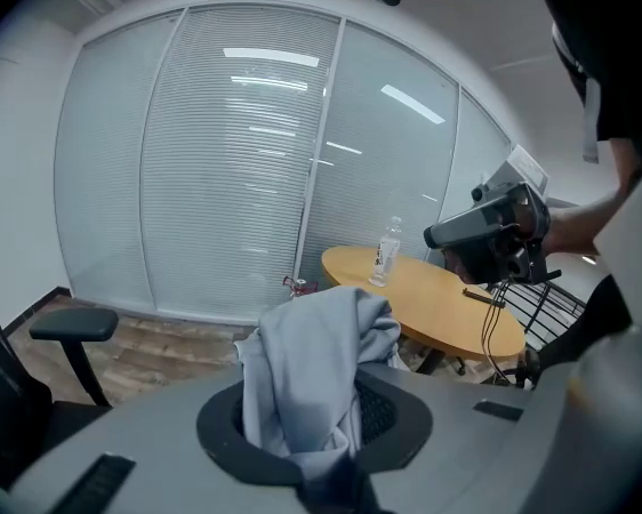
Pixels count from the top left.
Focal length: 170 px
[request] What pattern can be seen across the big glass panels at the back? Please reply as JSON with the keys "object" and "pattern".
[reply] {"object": "glass panels", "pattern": "thin horizontal lines from blinds"}
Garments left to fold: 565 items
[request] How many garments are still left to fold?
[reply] There are 565 items left to fold.
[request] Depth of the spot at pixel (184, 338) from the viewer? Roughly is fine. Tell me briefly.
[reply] That's 91 cm.
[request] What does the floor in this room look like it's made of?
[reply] The floor looks like it is made of wood or wood-effect planks.
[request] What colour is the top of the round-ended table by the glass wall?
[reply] The tabletop is a yellowish light-wood colour.
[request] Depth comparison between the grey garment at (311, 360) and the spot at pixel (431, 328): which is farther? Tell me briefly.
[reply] The spot at pixel (431, 328) is further.
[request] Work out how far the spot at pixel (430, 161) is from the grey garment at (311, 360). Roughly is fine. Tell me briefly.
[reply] It comes to 153 cm.
